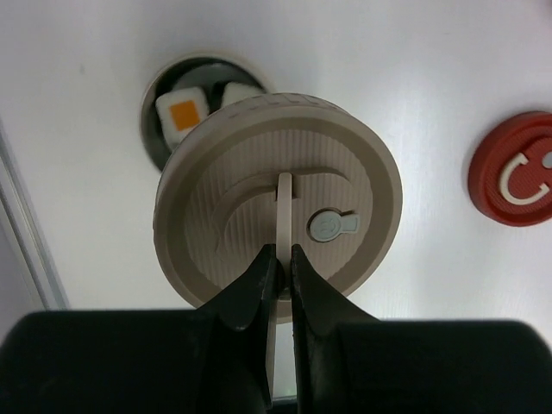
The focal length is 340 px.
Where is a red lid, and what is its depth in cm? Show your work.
Position in the image: (511, 168)
Edges: (510, 118), (510, 224)
Span in pixels = 224 − 118 = 106 px
Physical span ≈ 10.8 cm
Depth = focal length × physical span ÷ span in pixels = 340 × 10.8 ÷ 106 = 34.6 cm
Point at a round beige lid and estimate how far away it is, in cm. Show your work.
Position in the image: (216, 203)
Edges: (156, 205), (400, 187)
Span in pixels = √((400 − 156)² + (205 − 187)²) = 245 px
Physical span ≈ 11.1 cm
Depth = focal length × physical span ÷ span in pixels = 340 × 11.1 ÷ 245 = 15.4 cm
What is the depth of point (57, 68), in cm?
28.3
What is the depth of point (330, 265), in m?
0.171
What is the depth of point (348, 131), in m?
0.142
